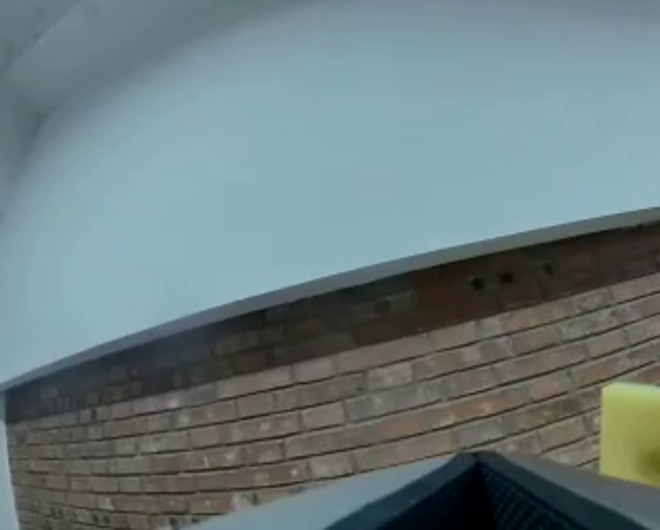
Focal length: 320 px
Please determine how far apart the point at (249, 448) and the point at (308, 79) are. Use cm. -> 106.5 cm.
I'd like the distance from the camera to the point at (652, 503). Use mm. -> 36 mm.
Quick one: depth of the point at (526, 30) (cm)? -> 82.2 cm.
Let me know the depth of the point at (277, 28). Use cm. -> 122.2 cm.
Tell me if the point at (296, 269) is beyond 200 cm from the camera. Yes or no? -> No.
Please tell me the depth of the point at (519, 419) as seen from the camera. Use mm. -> 560 mm.
